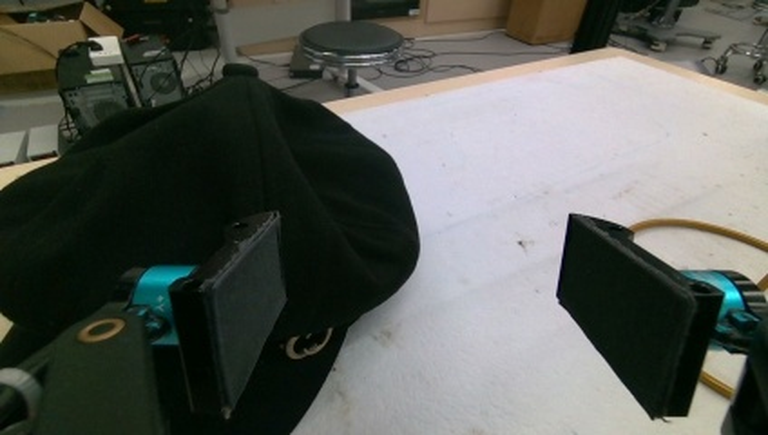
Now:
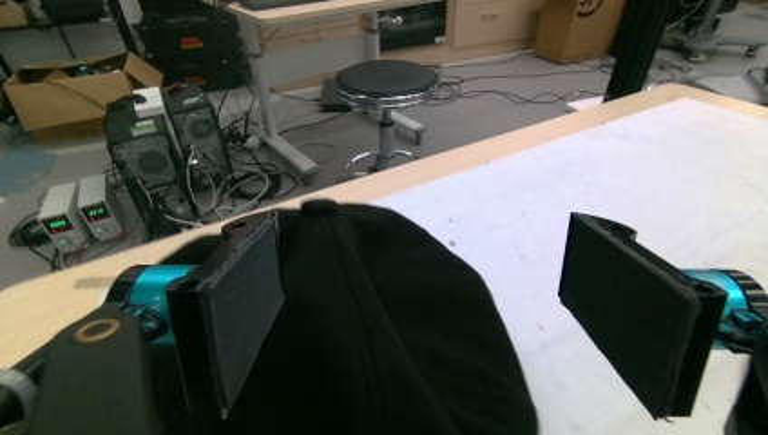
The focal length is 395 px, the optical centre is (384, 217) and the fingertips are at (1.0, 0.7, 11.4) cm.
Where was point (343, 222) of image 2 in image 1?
[262, 86]
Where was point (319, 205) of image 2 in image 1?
[240, 69]
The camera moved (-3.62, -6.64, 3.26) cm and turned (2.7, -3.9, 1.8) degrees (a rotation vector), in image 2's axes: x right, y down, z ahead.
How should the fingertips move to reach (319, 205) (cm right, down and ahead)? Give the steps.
In image 1: (240, 69)
Lens distortion: small
Corrected for the turn = (240, 69) rotated by (-2.7, 3.9, -1.8) degrees = (268, 97)
Parallax in y = 97 − 205 = -108 px
Pixels from centre = 97 − 217 = -120 px
Depth = (focal length × move down − pixels from centre × move ahead) ÷ parallax = (395 × (-6.64) − (-120) × 3.26) ÷ (-108) = (-2622.8 − (-391.2)) ÷ (-108) = -2231.6 ÷ (-108) = 20.7 cm
Right of the camera = (x − centre x) × depth ÷ focal length = (319 − 384) × 20.7 ÷ 395 = -3.4 cm
Down from the camera = (y − centre y) × depth ÷ focal length = (205 − 217) × 20.7 ÷ 395 = -0.6 cm
Offset = (right, down, depth) − fingertips = (-3.4, -0.6, 20.7) − (1.0, 0.7, 11.4) = (-4.4, -1.3, 9.3) cm
Between the fingers? no
